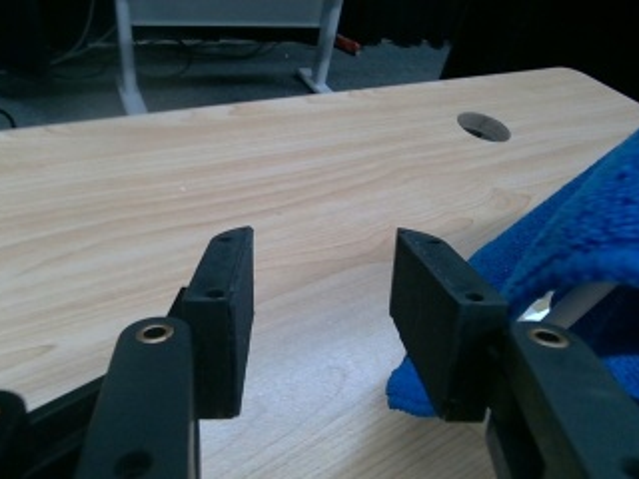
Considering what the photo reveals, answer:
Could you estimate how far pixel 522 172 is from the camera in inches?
14.43

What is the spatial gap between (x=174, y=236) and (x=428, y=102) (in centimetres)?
29.1

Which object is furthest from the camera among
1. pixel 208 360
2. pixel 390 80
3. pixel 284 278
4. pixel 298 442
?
pixel 390 80

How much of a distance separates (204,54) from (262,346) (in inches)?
73.54

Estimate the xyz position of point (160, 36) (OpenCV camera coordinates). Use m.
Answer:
(-0.672, -0.857, 1.773)

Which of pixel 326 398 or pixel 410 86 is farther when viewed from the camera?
pixel 410 86

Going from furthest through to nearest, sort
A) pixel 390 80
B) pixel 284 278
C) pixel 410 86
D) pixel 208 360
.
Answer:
pixel 390 80 > pixel 410 86 > pixel 284 278 > pixel 208 360

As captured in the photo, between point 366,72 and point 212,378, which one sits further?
point 366,72

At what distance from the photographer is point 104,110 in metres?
1.386

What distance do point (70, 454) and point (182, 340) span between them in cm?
2.1

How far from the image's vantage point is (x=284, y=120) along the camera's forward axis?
0.349 m

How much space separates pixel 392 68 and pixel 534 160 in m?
1.931

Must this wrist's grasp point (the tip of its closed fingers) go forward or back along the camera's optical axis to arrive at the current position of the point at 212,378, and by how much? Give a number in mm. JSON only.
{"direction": "back", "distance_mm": 35}

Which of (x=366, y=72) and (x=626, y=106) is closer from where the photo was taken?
(x=626, y=106)

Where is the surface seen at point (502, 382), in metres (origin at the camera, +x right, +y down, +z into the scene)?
(0.031, 0.024, 0.076)

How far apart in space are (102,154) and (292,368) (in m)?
0.190

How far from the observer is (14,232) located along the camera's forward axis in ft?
0.712

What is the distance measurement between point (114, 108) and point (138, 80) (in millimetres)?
219

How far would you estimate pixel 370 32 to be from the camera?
2224 mm

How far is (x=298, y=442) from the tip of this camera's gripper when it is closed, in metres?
0.100

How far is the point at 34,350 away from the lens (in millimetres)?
178

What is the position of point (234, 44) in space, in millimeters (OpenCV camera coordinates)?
(-386, -880, 1928)

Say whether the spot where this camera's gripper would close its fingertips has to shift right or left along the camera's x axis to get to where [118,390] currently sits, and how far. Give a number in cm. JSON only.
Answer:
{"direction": "left", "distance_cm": 2.7}

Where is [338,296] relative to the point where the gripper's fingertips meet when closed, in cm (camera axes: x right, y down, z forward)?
(1.0, 2.3, 12.2)

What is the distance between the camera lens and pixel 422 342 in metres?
0.092

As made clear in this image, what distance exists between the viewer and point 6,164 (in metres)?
0.251

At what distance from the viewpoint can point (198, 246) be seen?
23.8 cm
